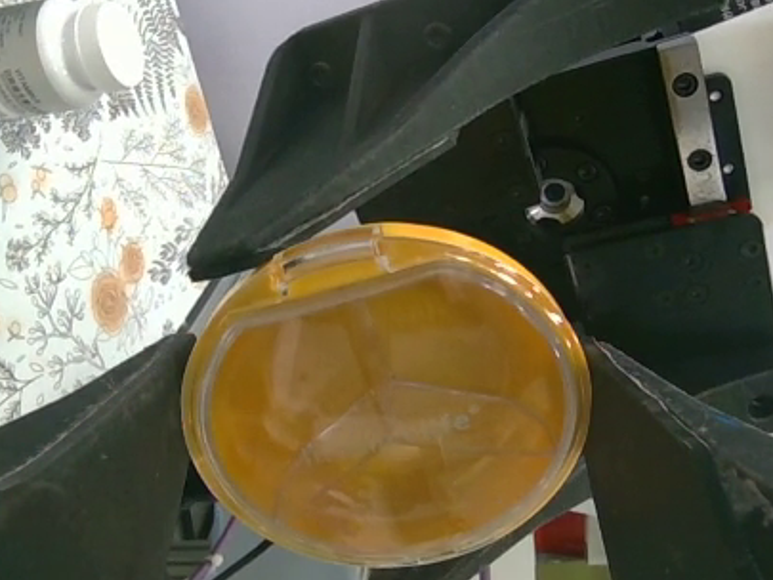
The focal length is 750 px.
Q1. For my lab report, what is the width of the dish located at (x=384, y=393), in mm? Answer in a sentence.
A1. To fit around the dish located at (x=384, y=393), the fingers should spread 71 mm.

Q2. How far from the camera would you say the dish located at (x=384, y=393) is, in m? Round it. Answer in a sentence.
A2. Relative to the camera, the dish located at (x=384, y=393) sits at a depth of 0.13 m.

